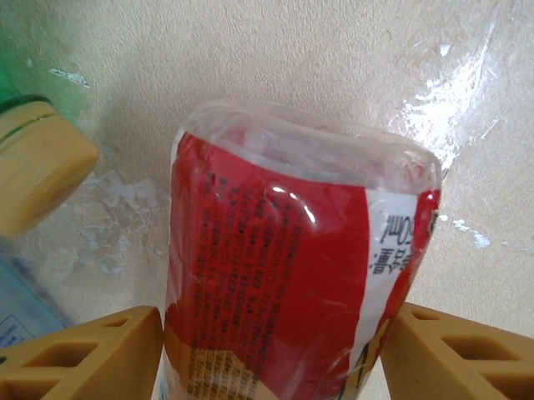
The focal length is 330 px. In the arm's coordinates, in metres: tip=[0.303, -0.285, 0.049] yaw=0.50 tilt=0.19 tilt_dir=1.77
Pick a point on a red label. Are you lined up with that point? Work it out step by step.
Red label: at (292, 267)
Where the gripper would land: (266, 316)
Gap right in the image ~ 0.003 m
Gap up in the image ~ 0.029 m
Image right, in the arm's axes = (cos(yaw), sin(yaw)) = (cos(0.50), sin(0.50)) = (0.878, 0.479)
Image up, in the arm's axes = (-sin(yaw), cos(yaw)) = (-0.479, 0.878)
Move = gap right * image right + gap up * image up = 0.003 * (0.878, 0.479) + 0.029 * (-0.479, 0.878) = (-0.011, 0.027) m
Goal = tip + move = (0.303, -0.285) + (-0.011, 0.027) = (0.292, -0.258) m
Distance to move = sqrt((-0.011)**2 + 0.027**2) = 0.029 m
Lined up (within 0.02 m)? 0.029 >= 0.02, so no
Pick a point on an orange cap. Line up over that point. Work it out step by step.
Orange cap: at (37, 175)
Where the gripper would land: (266, 316)
Gap right in the image ~ -0.050 m
Gap up in the image ~ 0.043 m
Image right, in the arm's axes = (cos(yaw), sin(yaw)) = (cos(0.50), sin(0.50)) = (0.878, 0.479)
Image up, in the arm's axes = (-sin(yaw), cos(yaw)) = (-0.479, 0.878)
Move = gap right * image right + gap up * image up = -0.050 * (0.878, 0.479) + 0.043 * (-0.479, 0.878) = (-0.064, 0.014) m
Goal = tip + move = (0.303, -0.285) + (-0.064, 0.014) = (0.239, -0.271) m
Distance to move = sqrt((-0.064)**2 + 0.014**2) = 0.066 m
Lined up before the move (within 0.02 m)? 0.066 >= 0.02, so no
